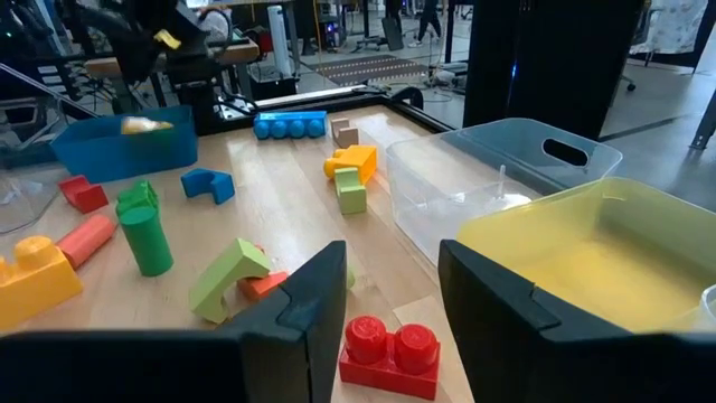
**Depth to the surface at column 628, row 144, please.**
2.705m.

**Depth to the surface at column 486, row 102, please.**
2.185m.

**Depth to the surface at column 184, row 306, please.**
0.299m.

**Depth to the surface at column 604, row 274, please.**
0.306m.

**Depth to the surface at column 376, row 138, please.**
0.634m.

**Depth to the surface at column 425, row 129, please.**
0.666m.

